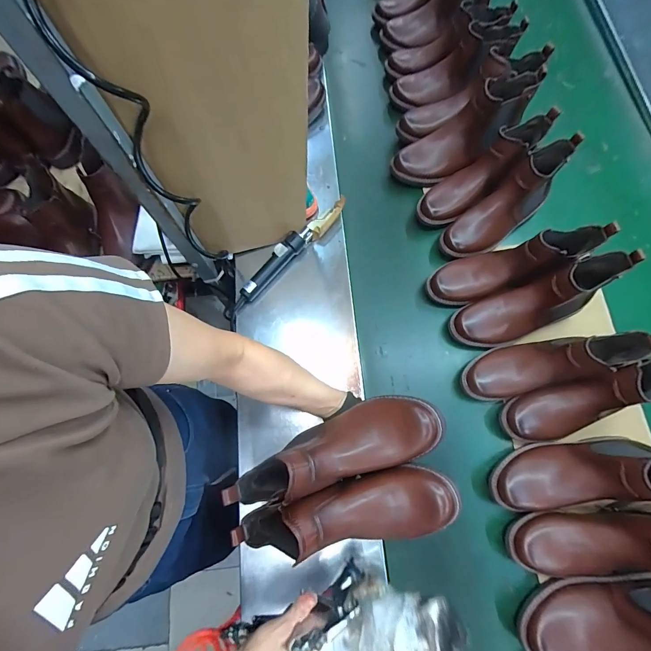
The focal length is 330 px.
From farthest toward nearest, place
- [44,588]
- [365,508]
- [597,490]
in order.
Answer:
[597,490] > [365,508] > [44,588]

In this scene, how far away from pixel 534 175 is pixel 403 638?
28.69 inches

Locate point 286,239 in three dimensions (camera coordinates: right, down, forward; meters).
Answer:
(-0.079, -0.175, 0.677)

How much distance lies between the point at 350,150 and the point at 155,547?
2.864 ft

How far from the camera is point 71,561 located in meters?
0.22

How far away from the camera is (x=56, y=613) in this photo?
21.7cm

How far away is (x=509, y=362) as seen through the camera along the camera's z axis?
609 mm

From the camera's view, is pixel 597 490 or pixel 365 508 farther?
pixel 597 490

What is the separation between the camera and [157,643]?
1167mm

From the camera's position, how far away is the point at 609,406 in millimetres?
530

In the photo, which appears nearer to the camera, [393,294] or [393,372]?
[393,372]

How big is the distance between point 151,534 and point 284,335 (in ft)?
1.28

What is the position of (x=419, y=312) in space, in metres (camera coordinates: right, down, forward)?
(0.200, -0.028, 0.705)

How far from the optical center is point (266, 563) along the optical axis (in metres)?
0.53

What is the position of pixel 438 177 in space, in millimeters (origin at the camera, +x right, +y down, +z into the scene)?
(259, -337, 765)

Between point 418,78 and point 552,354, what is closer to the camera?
point 552,354

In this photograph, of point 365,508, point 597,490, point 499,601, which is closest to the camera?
point 365,508

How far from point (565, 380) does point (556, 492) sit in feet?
0.58

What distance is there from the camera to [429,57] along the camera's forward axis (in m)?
0.82

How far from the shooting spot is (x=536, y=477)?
544 mm

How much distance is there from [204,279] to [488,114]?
0.68 metres

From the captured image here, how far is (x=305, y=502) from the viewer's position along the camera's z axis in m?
0.41

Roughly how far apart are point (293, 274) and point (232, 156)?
27.4cm
